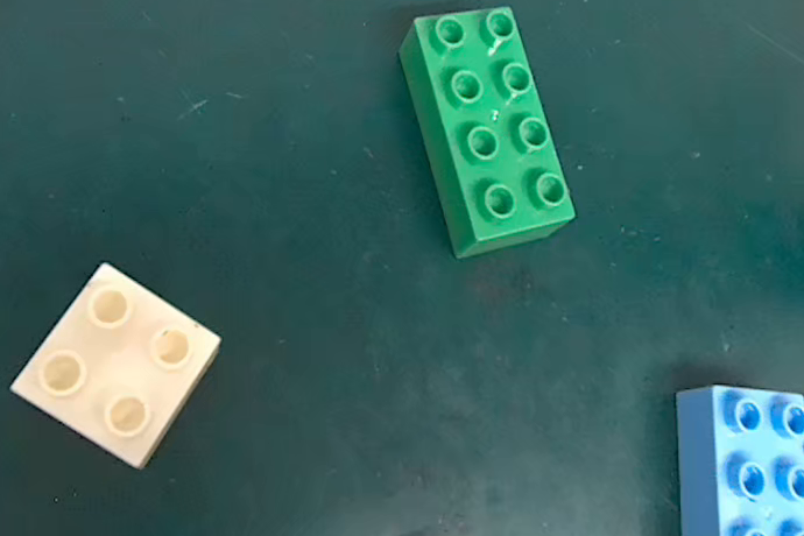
### Is the 0.02 meters finger gap too small to fit the cream brick located at (117, 364)?
[A] Yes
[B] No
[A]

### Horizontal centring check: should the cream brick located at (117, 364) move left or right, with the camera held still?
[A] left
[B] right
[B]

